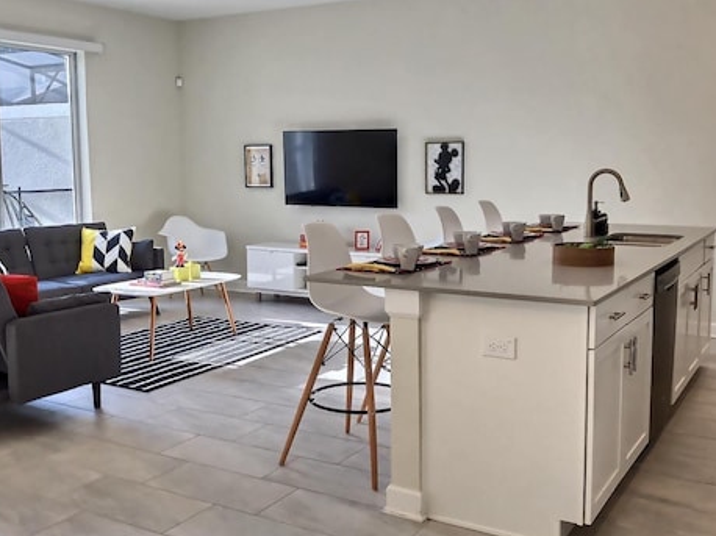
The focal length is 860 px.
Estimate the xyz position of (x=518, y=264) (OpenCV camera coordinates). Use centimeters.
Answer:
(67, -1, 361)

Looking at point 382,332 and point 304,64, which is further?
point 304,64

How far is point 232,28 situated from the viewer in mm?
8174

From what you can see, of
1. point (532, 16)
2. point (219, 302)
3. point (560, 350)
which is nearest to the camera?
point (560, 350)

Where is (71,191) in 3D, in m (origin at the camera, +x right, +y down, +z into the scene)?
(-2.57, -0.69, 7.61)

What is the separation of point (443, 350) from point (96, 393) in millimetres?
2330

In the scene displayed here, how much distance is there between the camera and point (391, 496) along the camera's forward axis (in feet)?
10.6

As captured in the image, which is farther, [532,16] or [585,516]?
[532,16]

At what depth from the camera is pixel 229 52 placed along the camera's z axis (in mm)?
8219

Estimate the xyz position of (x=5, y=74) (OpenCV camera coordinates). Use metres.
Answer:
(-2.89, -1.59, 6.96)

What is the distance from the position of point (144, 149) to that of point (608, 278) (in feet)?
19.5

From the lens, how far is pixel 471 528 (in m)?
3.09

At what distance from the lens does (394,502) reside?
10.6ft

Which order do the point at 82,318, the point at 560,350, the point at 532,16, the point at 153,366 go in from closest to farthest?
the point at 560,350 < the point at 82,318 < the point at 153,366 < the point at 532,16

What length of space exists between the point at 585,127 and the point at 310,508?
13.9 feet

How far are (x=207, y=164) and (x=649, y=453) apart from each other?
5769 mm

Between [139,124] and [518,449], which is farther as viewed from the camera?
[139,124]

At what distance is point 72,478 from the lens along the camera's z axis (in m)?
3.62

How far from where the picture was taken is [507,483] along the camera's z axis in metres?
3.02

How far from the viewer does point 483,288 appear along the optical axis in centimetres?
296

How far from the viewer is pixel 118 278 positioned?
692 cm

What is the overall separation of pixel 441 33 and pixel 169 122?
297cm

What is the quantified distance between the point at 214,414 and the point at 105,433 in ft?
1.88
